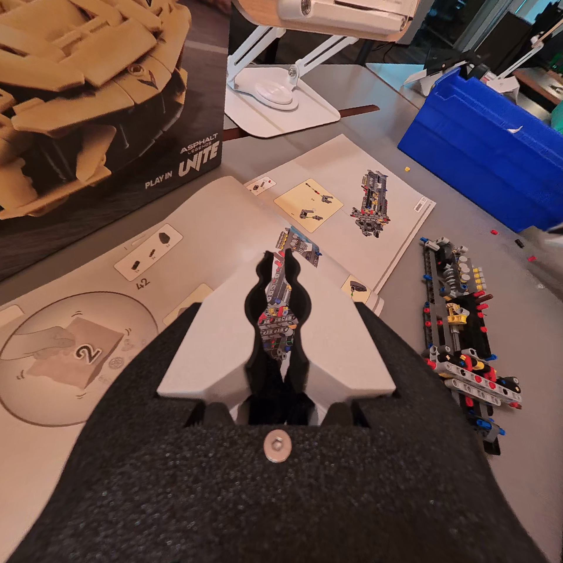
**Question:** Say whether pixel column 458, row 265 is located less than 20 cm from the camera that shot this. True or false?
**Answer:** false

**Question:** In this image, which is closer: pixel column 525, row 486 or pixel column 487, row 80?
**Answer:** pixel column 525, row 486

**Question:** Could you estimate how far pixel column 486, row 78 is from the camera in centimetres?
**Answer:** ~108.2 cm

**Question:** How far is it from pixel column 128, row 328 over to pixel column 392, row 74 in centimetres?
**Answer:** ~90.8 cm

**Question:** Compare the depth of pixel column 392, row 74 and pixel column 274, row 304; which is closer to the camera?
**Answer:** pixel column 274, row 304

